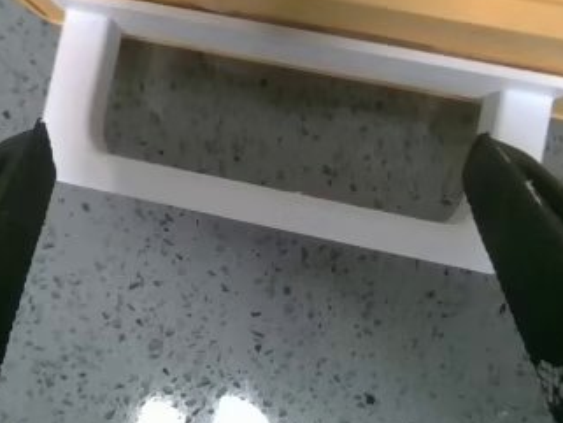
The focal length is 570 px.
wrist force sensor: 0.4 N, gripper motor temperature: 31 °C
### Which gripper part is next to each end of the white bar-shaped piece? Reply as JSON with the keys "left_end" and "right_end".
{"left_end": "black gripper finger", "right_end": "black gripper finger"}

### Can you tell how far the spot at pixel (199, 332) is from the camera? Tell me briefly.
It's about 20.9 cm away.

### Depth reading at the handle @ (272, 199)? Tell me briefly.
The depth is 16.9 cm.

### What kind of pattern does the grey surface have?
Dark speckles

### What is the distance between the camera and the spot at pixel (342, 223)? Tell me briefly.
Somewhere near 16.9 cm.

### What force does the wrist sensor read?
0.4 N

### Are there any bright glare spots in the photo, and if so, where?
Yes, along the bottom edge

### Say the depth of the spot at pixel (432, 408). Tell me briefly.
21.1 cm, roughly.

